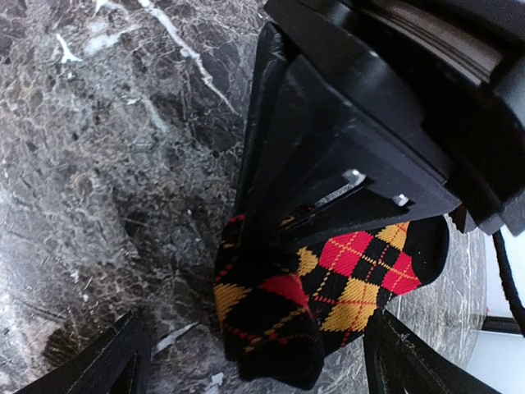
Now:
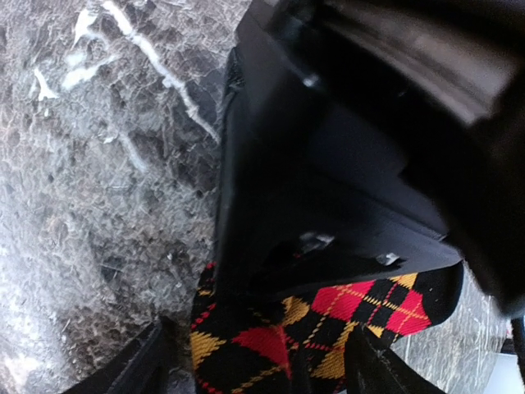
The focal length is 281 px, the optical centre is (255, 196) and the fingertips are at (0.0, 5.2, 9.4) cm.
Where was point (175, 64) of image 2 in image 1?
[191, 36]
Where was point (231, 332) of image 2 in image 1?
[256, 280]
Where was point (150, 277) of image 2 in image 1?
[172, 231]
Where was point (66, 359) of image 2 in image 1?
[87, 320]
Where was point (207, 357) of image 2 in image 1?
[236, 305]
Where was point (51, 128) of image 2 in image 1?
[75, 89]
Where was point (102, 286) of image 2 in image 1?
[125, 241]
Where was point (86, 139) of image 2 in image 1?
[110, 100]
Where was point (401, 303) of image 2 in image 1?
[394, 263]
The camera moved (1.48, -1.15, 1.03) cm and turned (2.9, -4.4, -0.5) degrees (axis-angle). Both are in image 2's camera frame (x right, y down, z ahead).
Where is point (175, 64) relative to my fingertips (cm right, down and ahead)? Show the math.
Same point in image 1: (191, 36)
Lens distortion: noticeable, but triangulation still works here
With the camera's turn undone = (191, 36) rotated by (-2.9, 4.4, 0.5) degrees = (216, 56)
Shift in x = 216 - 175 = 41 px
Pixels from centre = 216 - 255 = -39 px
Depth = (focal length * move right - pixels from centre * move ahead) / shift = (281 * 1.48 - (-39) * 1.03) / 41 = (415.88 - (-40.17)) / 41 = 456.05 / 41 = 11.1 cm
Right of the camera ~ -3.5 cm
Down from the camera ~ -5.8 cm
From the fingertips = (right, down, depth) - fingertips = (-3.5, -5.8, 11.1) - (0.0, 5.2, 9.4) = (-3.5, -11.0, 1.7) cm
Between the fingers? no
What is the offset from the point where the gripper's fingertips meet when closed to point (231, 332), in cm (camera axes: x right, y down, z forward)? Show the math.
Same point in image 1: (256, 280)
Lens distortion: noticeable, but triangulation still works here
With the camera's turn undone = (256, 280) rotated by (-2.9, 4.4, 0.5) degrees = (277, 296)
Shift in x = 277 - 231 = 46 px
Pixels from centre = 277 - 255 = 22 px
Depth = (focal length * move right - pixels from centre * move ahead) / shift = (281 * 1.48 - 22 * 1.03) / 46 = (415.88 - 22.66) / 46 = 393.22 / 46 = 8.5 cm
Right of the camera ~ -0.8 cm
Down from the camera ~ 4.5 cm
From the fingertips = (right, down, depth) - fingertips = (-0.8, 4.5, 8.5) - (0.0, 5.2, 9.4) = (-0.8, -0.7, -0.9) cm
Between the fingers? maybe
